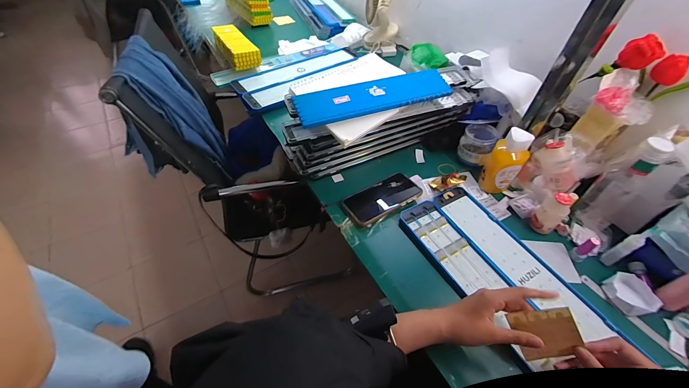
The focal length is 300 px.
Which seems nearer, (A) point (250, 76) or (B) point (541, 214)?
(B) point (541, 214)

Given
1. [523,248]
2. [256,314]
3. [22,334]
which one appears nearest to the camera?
[22,334]

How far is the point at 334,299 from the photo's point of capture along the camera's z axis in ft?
4.345

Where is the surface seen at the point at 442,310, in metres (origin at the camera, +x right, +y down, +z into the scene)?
(0.143, 0.169, 0.439)

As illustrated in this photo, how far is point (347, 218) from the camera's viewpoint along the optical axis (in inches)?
24.45

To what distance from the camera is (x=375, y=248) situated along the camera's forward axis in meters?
0.581

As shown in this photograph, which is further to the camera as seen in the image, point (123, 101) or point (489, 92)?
point (489, 92)

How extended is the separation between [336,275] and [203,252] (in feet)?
2.185

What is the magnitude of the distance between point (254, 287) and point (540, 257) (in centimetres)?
104.9

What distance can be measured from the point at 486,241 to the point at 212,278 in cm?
119.6

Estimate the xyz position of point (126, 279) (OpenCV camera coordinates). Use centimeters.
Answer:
(-96.2, 37.8, 133.2)

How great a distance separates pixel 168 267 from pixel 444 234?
1.317 meters

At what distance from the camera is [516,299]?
0.430m

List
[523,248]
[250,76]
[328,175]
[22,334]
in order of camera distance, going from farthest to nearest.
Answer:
[250,76] > [328,175] > [523,248] > [22,334]

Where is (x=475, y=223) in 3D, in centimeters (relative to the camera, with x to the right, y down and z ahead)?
(27.4, 6.2, 63.2)

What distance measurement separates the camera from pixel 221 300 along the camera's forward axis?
1.286 meters

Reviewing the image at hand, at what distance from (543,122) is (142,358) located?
84.9cm

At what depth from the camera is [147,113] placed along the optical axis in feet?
2.193

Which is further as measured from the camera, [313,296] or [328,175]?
[313,296]

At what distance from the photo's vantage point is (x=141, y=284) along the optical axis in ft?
4.344

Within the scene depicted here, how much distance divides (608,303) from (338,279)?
940 millimetres

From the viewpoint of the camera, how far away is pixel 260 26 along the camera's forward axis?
1.335m

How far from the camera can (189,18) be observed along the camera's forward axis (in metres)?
1.374
